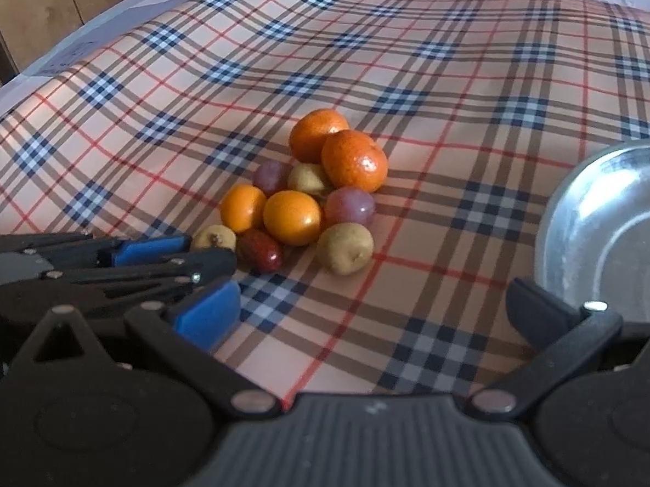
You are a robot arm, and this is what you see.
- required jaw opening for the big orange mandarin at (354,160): 4 cm
